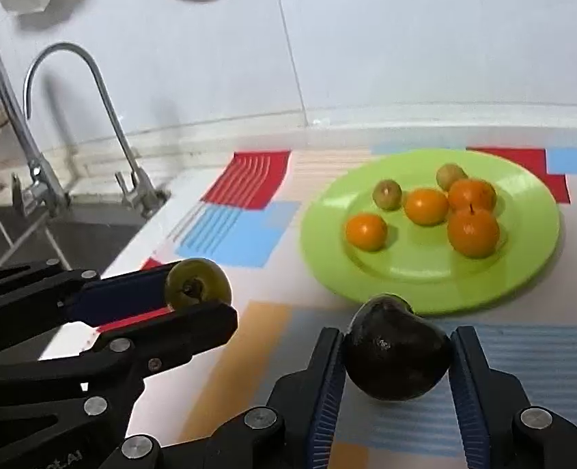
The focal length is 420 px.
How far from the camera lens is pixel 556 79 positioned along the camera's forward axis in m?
0.34

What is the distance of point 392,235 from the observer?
13.76 inches

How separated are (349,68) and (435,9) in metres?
0.12

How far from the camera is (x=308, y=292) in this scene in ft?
1.09

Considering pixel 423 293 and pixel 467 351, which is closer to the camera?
pixel 467 351

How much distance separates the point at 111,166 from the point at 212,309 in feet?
2.02

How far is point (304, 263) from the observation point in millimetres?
362

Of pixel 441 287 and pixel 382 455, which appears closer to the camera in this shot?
pixel 382 455

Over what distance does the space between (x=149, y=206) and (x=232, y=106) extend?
175 millimetres

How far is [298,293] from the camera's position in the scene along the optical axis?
1.101 ft

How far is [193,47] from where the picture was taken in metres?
0.49

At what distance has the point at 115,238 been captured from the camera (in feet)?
1.79

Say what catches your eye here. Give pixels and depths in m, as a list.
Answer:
- dark fruit (397, 347): 0.104 m

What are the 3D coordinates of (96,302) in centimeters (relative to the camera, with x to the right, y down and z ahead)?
(-8.1, 2.7, 16.0)

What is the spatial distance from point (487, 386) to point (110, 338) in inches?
4.40

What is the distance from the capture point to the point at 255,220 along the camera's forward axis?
43.9 centimetres

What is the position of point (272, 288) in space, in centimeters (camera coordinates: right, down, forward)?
(-1.4, 4.4, 34.8)

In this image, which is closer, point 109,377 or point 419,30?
point 109,377
